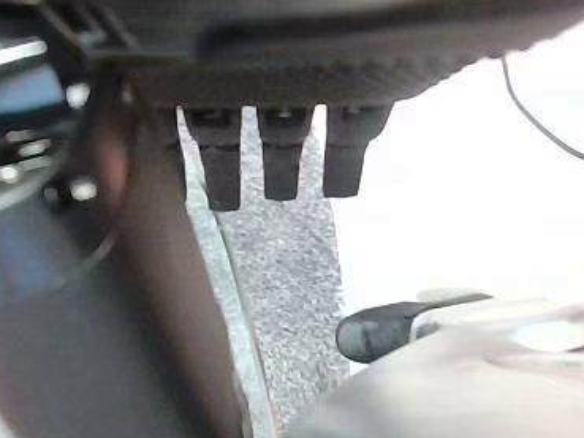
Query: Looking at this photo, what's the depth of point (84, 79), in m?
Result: 0.05 meters
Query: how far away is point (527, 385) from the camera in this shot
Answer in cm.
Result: 9 centimeters
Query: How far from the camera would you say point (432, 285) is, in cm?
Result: 58 centimeters
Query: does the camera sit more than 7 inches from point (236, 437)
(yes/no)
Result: no
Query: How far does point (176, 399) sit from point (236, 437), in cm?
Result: 2 centimeters
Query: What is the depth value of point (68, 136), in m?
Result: 0.04 meters
